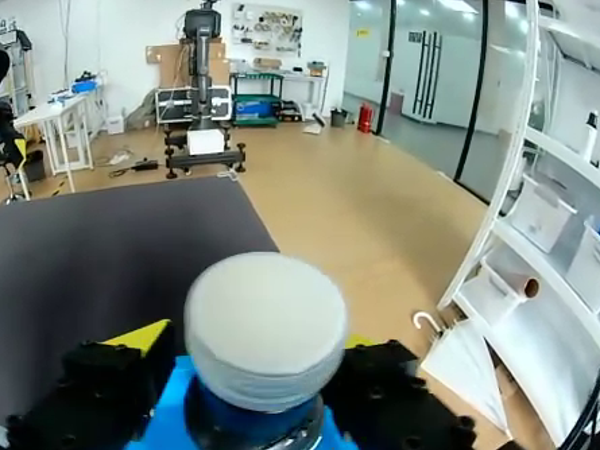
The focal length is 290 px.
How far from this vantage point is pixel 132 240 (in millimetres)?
367

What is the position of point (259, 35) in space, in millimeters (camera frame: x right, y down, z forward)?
(-482, -2765, 3472)

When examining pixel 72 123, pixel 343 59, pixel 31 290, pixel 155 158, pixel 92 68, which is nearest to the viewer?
pixel 31 290

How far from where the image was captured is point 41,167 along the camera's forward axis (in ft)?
5.822

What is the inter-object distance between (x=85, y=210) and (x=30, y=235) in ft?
0.388

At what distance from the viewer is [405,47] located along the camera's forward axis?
313.8cm

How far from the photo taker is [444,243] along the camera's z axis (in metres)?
1.923

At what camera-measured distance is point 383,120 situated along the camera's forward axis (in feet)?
12.798

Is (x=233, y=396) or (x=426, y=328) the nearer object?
(x=233, y=396)

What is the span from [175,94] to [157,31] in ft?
3.819

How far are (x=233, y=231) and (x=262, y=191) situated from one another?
1767mm

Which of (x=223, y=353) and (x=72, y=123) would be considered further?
(x=72, y=123)

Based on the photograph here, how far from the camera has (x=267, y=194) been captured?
7.027ft

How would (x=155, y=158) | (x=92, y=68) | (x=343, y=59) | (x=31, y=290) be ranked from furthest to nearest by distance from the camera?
(x=343, y=59) → (x=92, y=68) → (x=155, y=158) → (x=31, y=290)

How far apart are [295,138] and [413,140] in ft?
5.193

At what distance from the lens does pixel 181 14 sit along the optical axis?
9.224 feet

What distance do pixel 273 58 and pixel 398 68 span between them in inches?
72.43

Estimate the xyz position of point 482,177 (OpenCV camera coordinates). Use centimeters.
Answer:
(206.5, -51.7, 269.7)

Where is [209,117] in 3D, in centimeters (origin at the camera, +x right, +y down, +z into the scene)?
(-74.9, -92.5, 223.3)

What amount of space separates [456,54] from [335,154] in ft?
6.536

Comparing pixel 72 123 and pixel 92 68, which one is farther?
pixel 92 68

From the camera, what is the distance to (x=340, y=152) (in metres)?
3.115

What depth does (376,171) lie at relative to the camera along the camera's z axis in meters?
2.819
